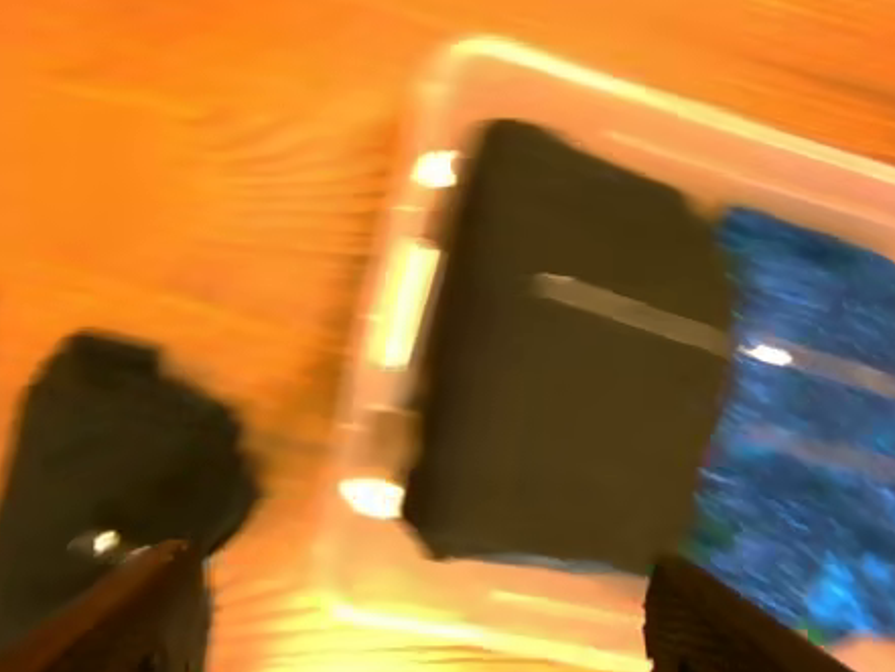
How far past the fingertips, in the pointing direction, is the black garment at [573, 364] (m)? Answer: Approximately 0.213 meters
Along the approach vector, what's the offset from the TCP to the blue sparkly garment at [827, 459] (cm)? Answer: Approximately 21.7 centimeters
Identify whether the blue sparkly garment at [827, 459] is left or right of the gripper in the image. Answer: Right
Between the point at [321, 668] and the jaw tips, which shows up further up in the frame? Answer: The jaw tips
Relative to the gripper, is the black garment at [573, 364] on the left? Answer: No
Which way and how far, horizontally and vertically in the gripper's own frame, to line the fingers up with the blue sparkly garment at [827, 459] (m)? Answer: 0.217 meters right and 0.135 meters down
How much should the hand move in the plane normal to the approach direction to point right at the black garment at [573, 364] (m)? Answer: 0.074 meters right and 0.076 meters down
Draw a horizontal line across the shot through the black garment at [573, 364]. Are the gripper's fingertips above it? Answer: No
